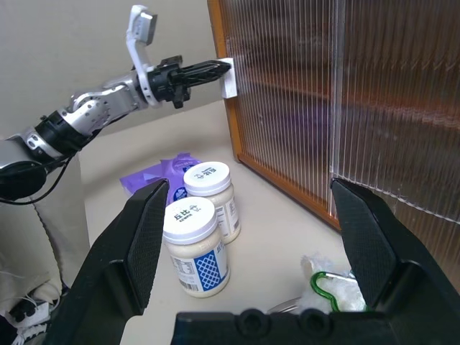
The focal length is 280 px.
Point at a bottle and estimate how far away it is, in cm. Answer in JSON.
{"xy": [192, 235], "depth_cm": 25.8}
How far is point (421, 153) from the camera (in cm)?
22.2
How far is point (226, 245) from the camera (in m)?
0.367
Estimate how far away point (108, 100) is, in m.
0.407
